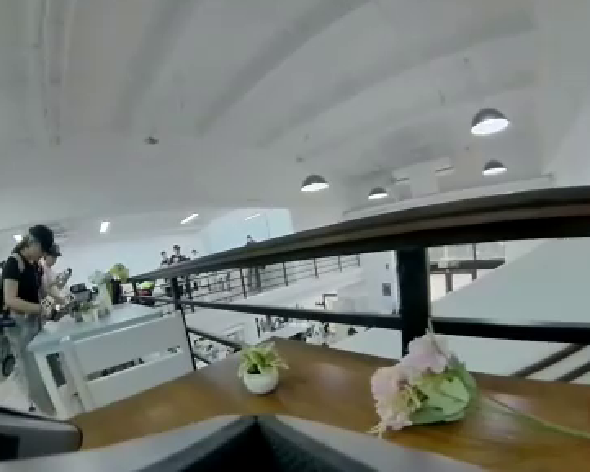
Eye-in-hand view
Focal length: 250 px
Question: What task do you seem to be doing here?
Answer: Possibly handling or arranging decorations on a table

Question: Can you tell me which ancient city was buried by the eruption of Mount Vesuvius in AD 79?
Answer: Pompeii, along with nearby towns such as Herculaneum

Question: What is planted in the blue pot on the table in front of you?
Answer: The pot is white, and it holds a small green plant

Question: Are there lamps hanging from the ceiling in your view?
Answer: Yes, several

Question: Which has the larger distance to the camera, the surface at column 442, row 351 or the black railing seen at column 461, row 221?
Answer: Farther: the black railing seen at column 461, row 221

